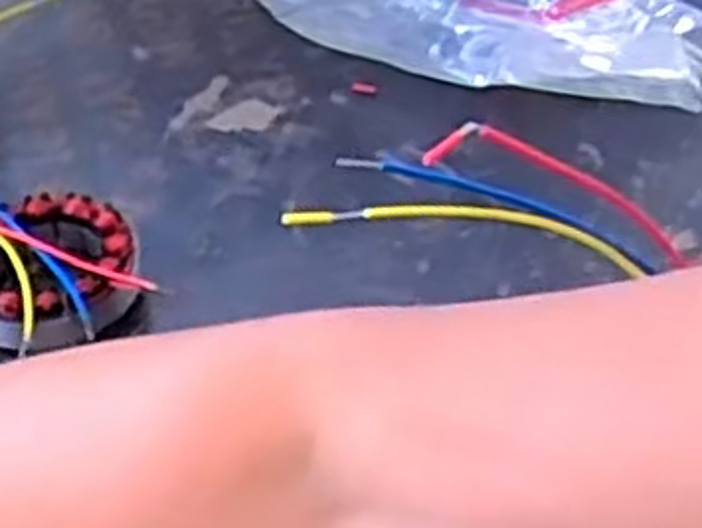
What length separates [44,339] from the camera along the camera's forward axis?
540 mm

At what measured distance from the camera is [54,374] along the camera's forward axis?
32.1 cm

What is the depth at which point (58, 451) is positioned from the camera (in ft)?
1.022

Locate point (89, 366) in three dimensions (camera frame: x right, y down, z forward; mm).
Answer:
(-69, 27, 322)

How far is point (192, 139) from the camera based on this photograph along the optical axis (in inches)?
26.97

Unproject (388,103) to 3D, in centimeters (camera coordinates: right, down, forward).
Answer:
(2.1, -9.1, 70.0)

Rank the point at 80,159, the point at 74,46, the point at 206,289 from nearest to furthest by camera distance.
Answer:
the point at 206,289 < the point at 80,159 < the point at 74,46

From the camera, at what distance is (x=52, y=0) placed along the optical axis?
0.771 m

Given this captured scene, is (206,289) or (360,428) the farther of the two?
(206,289)

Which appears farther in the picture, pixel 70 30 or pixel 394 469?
pixel 70 30

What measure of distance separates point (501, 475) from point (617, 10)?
1.643 feet

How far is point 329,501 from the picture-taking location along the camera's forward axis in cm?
30.7

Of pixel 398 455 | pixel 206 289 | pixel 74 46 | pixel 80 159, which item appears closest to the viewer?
pixel 398 455

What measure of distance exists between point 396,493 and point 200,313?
1.034 feet

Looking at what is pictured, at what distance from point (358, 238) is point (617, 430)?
356mm

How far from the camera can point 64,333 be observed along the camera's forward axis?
544 millimetres

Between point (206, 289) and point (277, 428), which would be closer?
point (277, 428)

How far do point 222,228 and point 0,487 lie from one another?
0.327m

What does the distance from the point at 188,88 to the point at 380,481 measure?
0.459 metres

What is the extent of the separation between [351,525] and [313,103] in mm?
425

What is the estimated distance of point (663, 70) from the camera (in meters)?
0.674

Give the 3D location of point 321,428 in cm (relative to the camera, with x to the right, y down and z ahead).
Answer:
(-0.7, 4.0, 29.7)

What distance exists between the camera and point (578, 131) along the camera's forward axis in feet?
2.186
